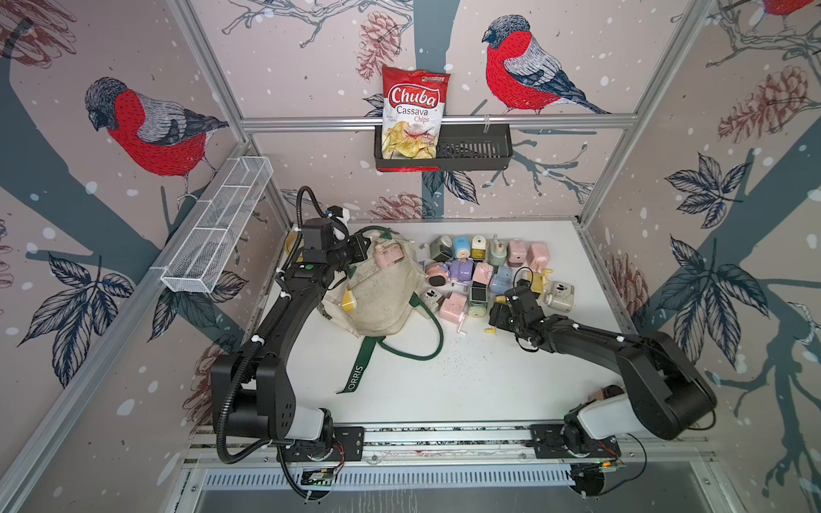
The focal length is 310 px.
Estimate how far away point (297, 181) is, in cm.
114.2
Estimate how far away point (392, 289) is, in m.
1.028
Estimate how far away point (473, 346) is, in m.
0.909
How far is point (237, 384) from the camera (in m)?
0.401
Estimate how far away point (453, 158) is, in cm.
107.6
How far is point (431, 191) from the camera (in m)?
1.193
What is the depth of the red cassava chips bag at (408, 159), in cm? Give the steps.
Real size: about 15.8 cm
Edge pixels: (382, 159), (435, 159)
Apparent size = 435 - 382 = 53 px
Distance = focal length * real size / apparent size = 310 * 15.8 / 53 = 92.4 cm
